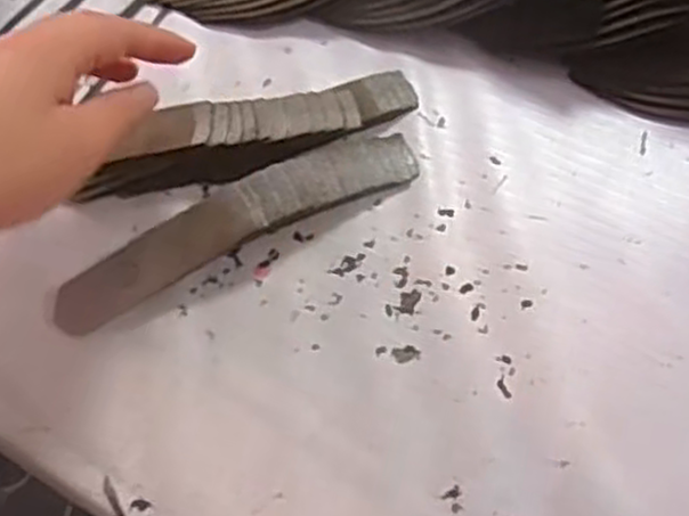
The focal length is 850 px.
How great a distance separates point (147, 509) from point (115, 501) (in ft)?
0.050

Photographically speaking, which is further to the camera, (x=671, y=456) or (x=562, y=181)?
(x=562, y=181)

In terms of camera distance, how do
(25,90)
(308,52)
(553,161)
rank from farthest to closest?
(308,52), (553,161), (25,90)

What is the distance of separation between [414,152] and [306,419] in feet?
0.498

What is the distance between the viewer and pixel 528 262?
410 millimetres

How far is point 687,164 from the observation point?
427 millimetres

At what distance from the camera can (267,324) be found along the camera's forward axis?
0.410 m

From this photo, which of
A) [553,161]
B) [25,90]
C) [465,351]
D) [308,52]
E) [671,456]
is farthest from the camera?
[308,52]

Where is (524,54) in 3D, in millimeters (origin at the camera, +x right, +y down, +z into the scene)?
(99, -113, 462)

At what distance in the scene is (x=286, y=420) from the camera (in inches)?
15.26

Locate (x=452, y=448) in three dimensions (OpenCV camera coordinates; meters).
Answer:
(0.048, 0.084, 0.374)

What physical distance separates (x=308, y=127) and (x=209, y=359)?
12.7 cm

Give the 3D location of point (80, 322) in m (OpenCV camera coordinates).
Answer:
(-0.128, 0.031, 0.423)

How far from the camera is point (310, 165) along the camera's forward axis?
424mm

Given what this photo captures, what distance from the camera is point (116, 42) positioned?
360 mm

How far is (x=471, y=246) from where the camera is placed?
41.8 cm

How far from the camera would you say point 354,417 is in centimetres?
38.5

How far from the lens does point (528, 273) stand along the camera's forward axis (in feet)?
1.337

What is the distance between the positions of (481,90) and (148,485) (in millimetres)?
263

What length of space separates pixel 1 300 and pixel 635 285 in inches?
12.24

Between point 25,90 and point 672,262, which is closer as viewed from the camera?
point 25,90

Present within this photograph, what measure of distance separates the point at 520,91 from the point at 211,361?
218 mm
